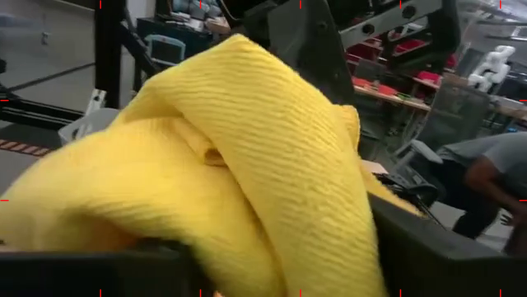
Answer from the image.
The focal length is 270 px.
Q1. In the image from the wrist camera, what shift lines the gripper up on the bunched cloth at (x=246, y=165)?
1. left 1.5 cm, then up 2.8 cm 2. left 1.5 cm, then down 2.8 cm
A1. 1.

